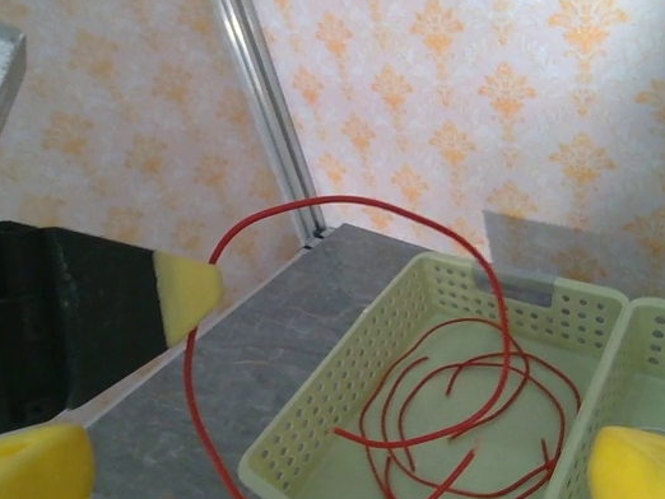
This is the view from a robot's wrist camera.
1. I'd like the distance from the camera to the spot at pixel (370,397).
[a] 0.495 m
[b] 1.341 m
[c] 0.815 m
a
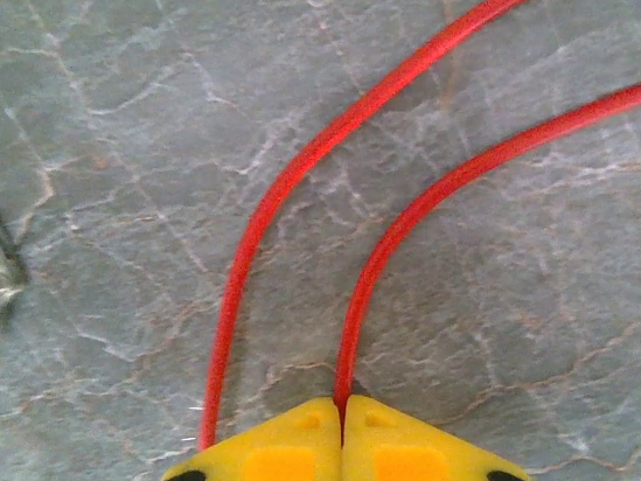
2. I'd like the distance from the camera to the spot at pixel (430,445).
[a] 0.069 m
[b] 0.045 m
a
